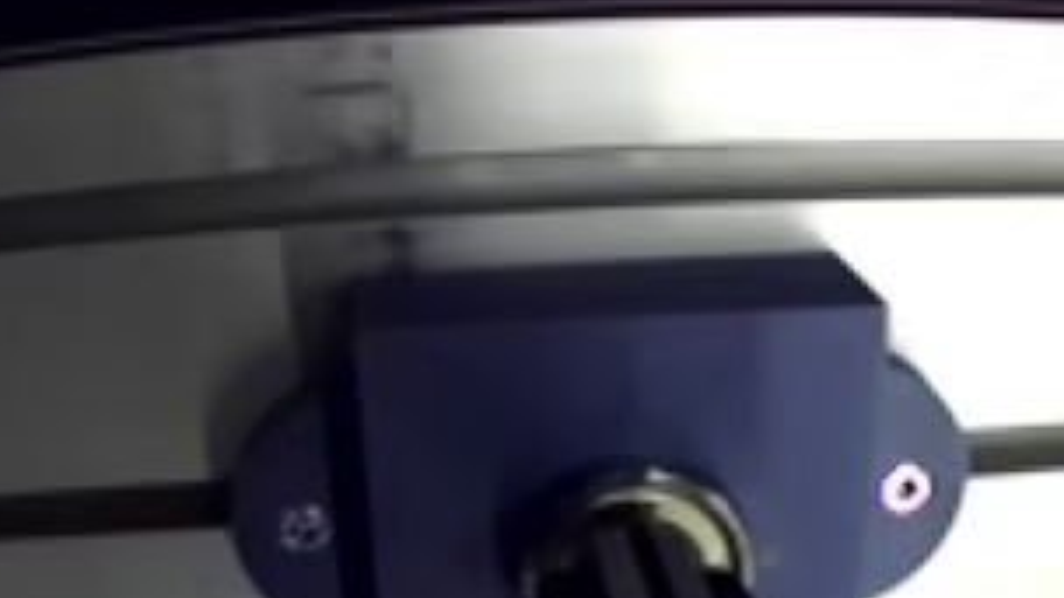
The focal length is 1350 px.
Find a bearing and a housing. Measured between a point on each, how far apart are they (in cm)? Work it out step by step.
Bearing: pixel (663, 494), depth ~ 18.2 cm
Housing: pixel (603, 372), depth ~ 18.3 cm
Offset across the image ~ 1.9 cm
Depth offset = 18.3 - 18.2 = 0.1 cm
Straight-line distance = sqrt(offset across the image**2 + depth offset**2) = sqrt(1.9**2 + 0.1**2) = 1.9 cm
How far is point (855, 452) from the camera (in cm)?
18.7
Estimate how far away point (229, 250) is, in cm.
19.9
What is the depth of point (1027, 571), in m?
0.225
